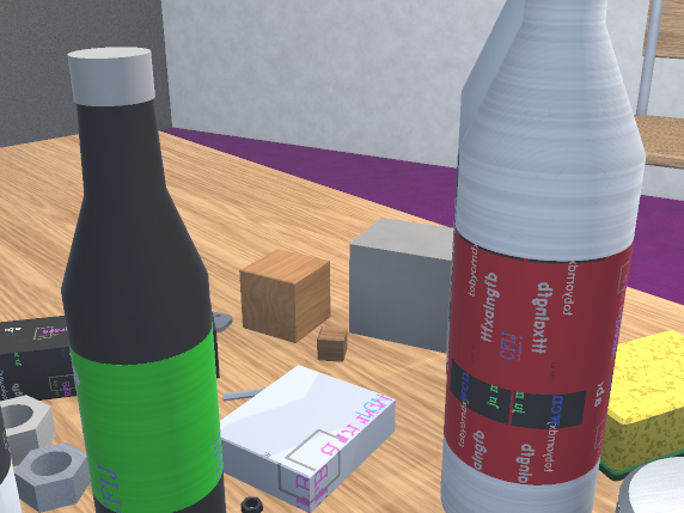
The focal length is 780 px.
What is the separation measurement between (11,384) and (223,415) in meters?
0.13

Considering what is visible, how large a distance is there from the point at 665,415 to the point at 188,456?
250 millimetres

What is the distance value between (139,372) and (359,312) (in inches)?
10.70

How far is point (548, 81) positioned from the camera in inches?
11.81

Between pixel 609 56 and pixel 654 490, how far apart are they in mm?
196

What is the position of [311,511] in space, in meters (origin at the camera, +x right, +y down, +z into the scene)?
(-0.015, 0.129, 0.394)

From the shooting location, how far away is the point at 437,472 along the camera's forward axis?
0.42 meters

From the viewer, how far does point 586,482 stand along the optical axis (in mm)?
365

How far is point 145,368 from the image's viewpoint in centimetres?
30.7

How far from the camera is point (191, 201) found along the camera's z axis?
0.85 meters

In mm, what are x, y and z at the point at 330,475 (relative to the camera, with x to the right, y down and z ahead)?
(-6, 113, 403)

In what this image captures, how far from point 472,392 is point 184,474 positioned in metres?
0.13

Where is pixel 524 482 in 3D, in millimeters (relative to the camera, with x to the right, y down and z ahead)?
(82, 102, 354)

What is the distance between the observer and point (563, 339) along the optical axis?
12.80 inches

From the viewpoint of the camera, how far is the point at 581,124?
0.978ft

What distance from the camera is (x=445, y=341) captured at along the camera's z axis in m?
0.54

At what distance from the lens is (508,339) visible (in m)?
0.33
